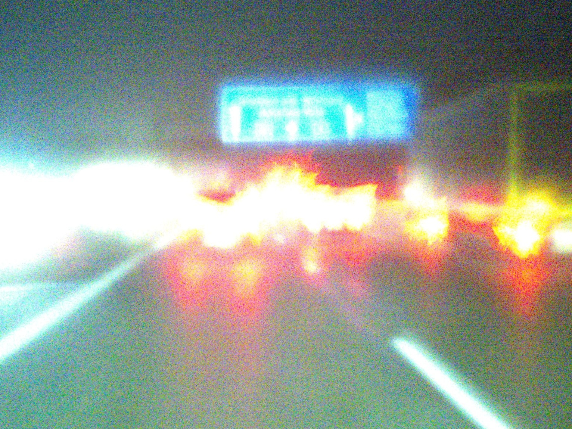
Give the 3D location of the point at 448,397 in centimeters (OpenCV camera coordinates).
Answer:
(126, 141, 991)

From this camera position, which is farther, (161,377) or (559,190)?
(559,190)

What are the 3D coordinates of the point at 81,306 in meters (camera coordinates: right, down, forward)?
(-2.73, 1.22, 17.01)

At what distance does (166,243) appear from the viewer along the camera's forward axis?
92.9 feet

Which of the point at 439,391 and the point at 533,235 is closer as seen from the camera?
the point at 439,391

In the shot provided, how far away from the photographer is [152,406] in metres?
9.00

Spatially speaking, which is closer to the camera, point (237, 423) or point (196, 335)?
point (237, 423)

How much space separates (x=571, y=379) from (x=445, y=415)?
7.12 feet

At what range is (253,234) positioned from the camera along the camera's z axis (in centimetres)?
2836

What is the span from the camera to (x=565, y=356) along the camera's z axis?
39.6ft

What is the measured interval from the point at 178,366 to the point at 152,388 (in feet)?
4.75

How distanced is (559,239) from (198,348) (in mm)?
15028

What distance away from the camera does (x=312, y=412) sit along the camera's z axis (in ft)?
29.1

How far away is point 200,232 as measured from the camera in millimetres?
28382

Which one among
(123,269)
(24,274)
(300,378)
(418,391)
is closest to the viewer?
(418,391)

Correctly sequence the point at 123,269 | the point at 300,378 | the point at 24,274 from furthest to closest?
the point at 123,269 > the point at 24,274 > the point at 300,378

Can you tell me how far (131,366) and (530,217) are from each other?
16224 mm

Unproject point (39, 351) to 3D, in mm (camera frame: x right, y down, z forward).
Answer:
(-2352, 1293, 12129)

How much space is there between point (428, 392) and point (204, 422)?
226 centimetres

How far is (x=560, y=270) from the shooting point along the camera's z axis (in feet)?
86.0

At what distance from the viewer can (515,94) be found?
26.0 m

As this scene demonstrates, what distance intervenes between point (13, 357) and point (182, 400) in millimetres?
3124

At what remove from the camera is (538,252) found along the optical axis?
2612cm
